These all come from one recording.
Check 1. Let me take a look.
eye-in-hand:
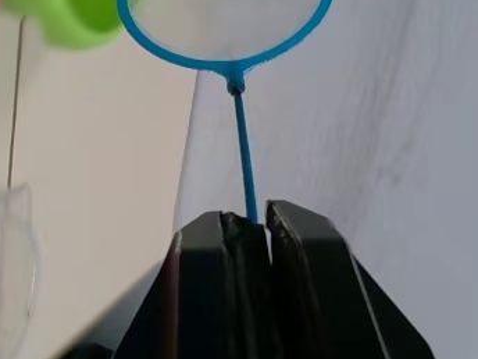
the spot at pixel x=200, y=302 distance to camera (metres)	0.06
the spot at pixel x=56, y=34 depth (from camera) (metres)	0.25
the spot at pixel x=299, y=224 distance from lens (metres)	0.08
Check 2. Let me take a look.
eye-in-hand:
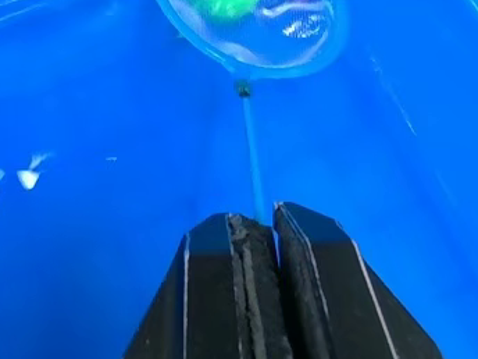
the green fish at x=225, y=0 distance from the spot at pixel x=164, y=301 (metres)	0.13
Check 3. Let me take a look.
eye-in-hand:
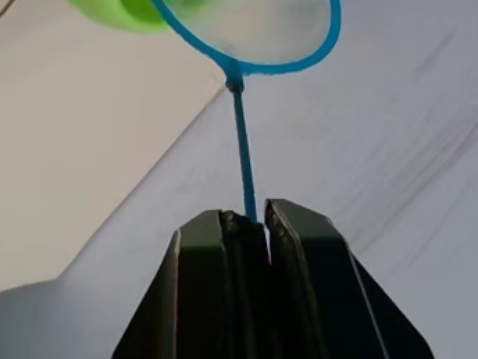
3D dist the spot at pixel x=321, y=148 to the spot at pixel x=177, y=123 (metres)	0.17
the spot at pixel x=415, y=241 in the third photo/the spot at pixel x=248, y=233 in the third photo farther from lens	spot at pixel x=415, y=241 in the third photo
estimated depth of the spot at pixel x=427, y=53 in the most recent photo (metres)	0.60
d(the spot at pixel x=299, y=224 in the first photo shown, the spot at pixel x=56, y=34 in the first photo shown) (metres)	0.21
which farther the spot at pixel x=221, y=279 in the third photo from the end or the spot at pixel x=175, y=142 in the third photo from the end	spot at pixel x=175, y=142 in the third photo from the end
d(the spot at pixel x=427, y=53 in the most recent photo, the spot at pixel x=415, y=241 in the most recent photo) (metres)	0.20
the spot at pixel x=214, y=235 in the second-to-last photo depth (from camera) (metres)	0.08
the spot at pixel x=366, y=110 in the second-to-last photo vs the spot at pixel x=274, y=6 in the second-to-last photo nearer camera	spot at pixel x=274, y=6 in the second-to-last photo
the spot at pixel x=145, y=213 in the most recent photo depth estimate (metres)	0.68
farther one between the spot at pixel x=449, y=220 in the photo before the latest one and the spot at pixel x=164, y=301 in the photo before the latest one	spot at pixel x=449, y=220 in the photo before the latest one
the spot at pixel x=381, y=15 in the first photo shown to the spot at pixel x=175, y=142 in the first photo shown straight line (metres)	0.28
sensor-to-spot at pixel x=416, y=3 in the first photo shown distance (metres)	0.63
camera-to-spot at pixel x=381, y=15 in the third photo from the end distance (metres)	0.64
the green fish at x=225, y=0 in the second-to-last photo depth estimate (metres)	0.17
